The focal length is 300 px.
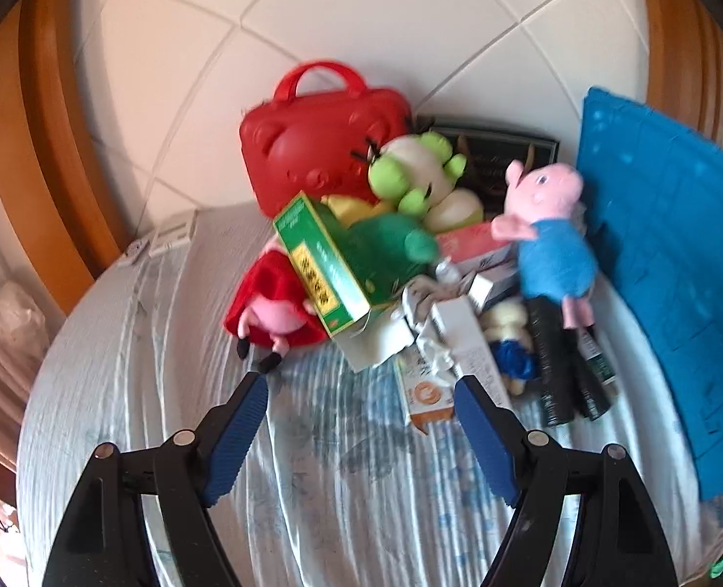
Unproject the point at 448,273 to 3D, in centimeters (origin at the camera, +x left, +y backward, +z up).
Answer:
(-9.3, -31.4, 2.2)

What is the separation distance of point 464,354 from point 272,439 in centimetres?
20.1

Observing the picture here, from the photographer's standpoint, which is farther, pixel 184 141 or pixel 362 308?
pixel 184 141

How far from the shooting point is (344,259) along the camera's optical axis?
28.4 cm

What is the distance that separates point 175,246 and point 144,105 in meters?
0.352

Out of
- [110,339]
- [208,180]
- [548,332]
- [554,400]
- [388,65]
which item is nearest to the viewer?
[554,400]

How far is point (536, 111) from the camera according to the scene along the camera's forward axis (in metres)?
0.514

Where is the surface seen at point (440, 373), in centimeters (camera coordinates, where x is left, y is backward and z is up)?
(-7.2, -26.2, -7.3)

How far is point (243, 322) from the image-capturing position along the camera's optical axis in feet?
0.990

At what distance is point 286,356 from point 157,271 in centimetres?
35.4

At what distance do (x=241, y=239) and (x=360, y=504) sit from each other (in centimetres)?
48.4

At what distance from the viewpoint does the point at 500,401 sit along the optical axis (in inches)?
9.58

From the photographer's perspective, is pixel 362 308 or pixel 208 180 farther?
pixel 208 180

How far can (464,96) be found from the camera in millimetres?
507

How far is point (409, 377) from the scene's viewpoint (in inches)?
10.68

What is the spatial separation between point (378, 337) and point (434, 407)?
0.088m

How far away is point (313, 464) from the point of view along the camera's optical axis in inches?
9.38

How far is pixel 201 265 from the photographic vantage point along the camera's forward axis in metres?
0.477

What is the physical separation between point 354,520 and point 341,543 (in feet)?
0.080

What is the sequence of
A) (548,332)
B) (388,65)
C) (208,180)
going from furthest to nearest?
1. (208,180)
2. (388,65)
3. (548,332)

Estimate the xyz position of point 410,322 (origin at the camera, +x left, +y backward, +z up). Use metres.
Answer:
(-0.047, -0.287, -0.028)

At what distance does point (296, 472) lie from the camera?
9.15 inches
